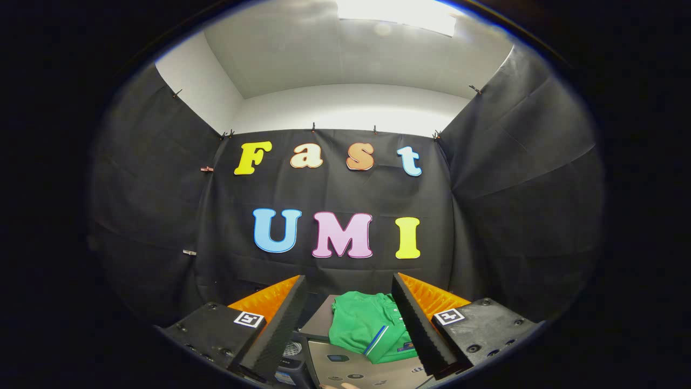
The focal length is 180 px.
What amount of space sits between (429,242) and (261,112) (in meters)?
2.272

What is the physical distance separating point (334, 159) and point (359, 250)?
2.393 feet

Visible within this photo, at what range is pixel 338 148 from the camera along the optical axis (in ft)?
4.162

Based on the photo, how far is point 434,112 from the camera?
1.611 m

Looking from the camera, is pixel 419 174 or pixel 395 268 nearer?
pixel 395 268

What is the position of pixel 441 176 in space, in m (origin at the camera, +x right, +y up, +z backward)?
(0.687, 0.221, -1.193)

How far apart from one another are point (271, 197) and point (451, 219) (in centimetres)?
122.5

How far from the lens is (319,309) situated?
0.415 metres

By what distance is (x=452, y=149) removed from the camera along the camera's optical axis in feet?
3.559

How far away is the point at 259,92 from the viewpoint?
181.9 cm

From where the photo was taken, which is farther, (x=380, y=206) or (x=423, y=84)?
(x=423, y=84)

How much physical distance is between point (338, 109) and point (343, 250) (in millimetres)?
1535

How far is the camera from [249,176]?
113.3 cm

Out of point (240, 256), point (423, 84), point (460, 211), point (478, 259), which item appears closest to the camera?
point (478, 259)

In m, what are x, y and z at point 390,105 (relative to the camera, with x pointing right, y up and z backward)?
(0.445, 1.215, -1.625)

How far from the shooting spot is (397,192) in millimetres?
1160

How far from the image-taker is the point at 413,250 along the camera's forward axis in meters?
1.015

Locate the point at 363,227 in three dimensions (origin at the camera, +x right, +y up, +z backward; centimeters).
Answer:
(8.0, -17.5, -106.0)

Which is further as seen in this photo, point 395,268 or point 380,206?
point 380,206

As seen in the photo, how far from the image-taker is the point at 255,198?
3.536 feet

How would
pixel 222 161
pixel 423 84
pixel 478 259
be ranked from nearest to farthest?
pixel 478 259
pixel 222 161
pixel 423 84

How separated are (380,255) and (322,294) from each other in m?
0.438

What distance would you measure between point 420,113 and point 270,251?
6.612 feet
